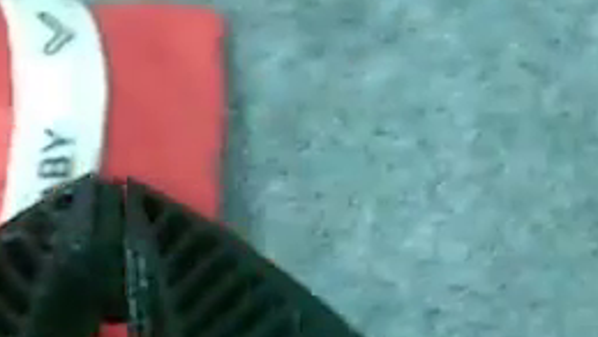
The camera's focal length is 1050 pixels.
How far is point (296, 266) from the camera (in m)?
0.143
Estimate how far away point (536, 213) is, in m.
0.141
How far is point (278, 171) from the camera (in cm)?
13.9
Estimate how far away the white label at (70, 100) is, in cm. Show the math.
Real span ≈ 1.1 cm
Opposite edges: (13, 104), (108, 99)
Apparent span = √((108 - 13)² + (104 - 99)²) = 95 px
Distance from the camera = focal length × real span / apparent span = 1050 × 1.1 / 95 = 12.2 cm
